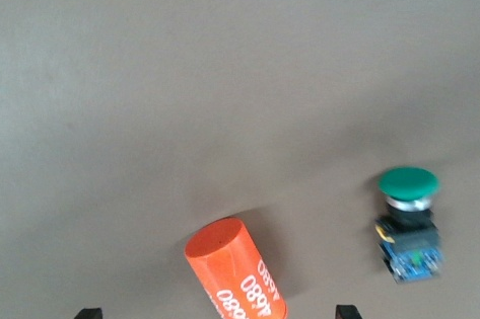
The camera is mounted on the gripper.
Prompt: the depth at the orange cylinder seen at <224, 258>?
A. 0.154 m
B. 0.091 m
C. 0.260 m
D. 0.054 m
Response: C

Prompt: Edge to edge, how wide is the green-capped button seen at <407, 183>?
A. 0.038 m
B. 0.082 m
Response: A

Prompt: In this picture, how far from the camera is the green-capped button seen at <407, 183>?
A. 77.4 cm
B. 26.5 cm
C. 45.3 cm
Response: B

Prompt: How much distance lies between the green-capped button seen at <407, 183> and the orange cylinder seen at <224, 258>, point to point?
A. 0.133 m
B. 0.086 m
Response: A

